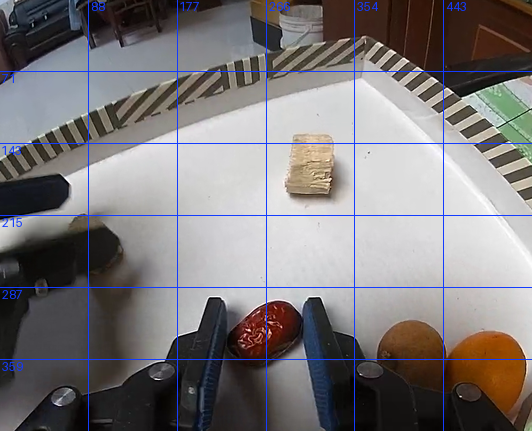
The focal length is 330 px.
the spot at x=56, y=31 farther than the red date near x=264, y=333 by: 286 cm
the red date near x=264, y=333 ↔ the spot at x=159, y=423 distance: 6 cm
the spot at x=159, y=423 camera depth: 6 cm
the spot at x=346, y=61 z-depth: 21 cm
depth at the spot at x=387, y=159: 18 cm
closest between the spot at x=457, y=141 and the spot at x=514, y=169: the spot at x=514, y=169
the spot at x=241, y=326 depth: 12 cm
